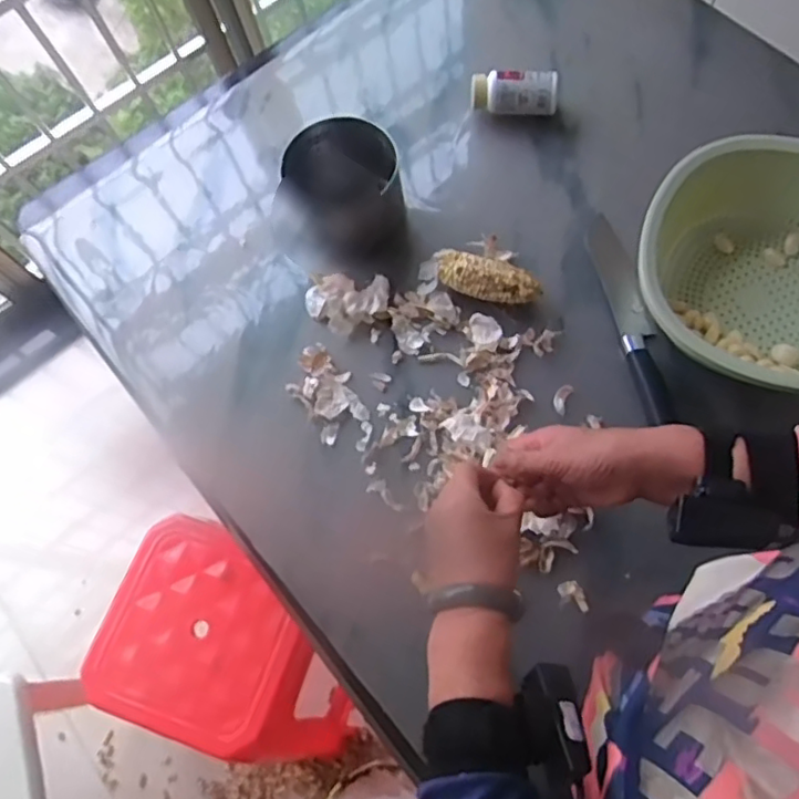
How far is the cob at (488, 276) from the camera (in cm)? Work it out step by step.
Opposite edges: (437, 267), (541, 292)
Actual size ~ 12.2 cm
Apparent size = sqrt((541 - 437)**2 + (292 - 267)**2) = 107 px
Focal length ~ 650 px
Depth = focal length * actual size / apparent size = 650 * 12.2 / 107 = 74.1 cm
